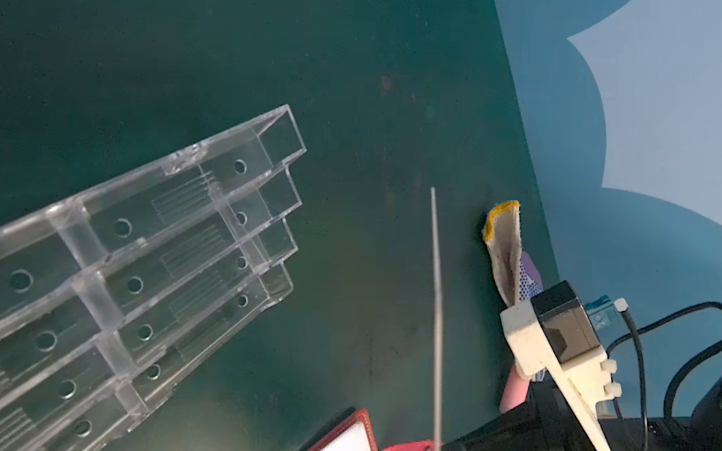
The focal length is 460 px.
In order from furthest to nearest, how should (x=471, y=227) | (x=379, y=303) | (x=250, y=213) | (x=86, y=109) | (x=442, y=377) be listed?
(x=471, y=227), (x=442, y=377), (x=379, y=303), (x=250, y=213), (x=86, y=109)

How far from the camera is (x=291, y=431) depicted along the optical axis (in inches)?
12.90

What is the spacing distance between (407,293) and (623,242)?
0.404 meters

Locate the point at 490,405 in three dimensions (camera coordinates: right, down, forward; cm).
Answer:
(14.3, 18.3, 49.5)

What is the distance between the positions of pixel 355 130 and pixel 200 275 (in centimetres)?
16.8

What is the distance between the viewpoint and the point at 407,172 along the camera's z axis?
1.417 feet

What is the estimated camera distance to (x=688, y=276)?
1.919 feet

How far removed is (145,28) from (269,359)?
20.3cm

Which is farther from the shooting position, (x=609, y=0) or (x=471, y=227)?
(x=609, y=0)

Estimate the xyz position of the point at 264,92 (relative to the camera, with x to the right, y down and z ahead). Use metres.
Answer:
(-0.065, -0.088, 0.331)

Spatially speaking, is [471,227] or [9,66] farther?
[471,227]

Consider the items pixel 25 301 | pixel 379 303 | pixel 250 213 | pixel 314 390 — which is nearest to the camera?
pixel 25 301

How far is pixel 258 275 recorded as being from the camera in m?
0.317

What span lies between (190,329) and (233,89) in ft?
0.469

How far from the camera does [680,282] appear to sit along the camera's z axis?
0.595 meters

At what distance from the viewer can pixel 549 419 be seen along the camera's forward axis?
274 millimetres

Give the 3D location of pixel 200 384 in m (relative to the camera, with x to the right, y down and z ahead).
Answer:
(-0.089, 0.084, 0.288)

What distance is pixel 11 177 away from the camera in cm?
23.7

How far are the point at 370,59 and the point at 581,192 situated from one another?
0.405 m

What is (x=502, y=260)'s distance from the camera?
513 mm

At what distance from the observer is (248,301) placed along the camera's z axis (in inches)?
12.28

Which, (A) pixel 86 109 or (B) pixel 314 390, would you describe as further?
(B) pixel 314 390

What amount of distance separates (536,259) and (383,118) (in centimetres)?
32.3
